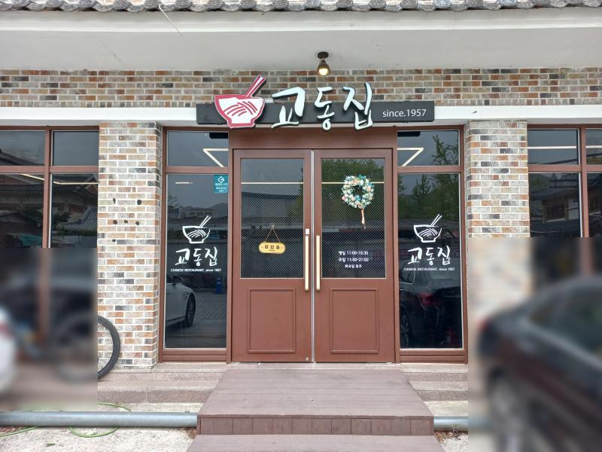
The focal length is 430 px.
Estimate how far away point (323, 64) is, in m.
4.152
